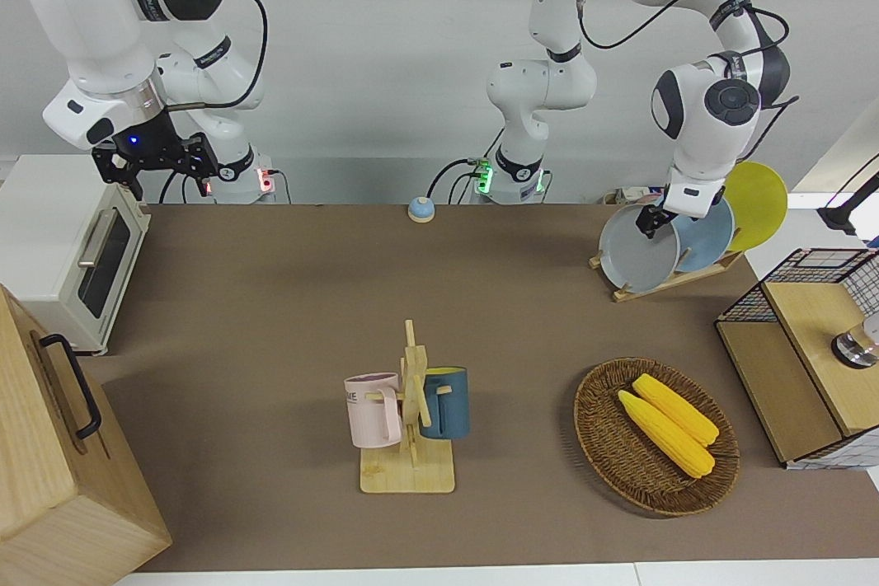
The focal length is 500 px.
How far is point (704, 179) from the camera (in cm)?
80.4
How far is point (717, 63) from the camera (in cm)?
76.6
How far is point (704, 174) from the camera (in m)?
0.795
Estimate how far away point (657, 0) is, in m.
0.835
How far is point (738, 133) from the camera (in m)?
0.711
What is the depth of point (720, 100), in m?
0.706
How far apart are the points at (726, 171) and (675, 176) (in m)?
0.070
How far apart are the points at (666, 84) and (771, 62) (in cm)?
13.9
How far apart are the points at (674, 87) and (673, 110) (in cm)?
3.4
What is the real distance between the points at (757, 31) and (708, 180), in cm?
22.8
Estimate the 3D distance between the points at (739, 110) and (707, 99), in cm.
4.3
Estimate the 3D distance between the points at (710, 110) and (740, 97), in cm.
4.0
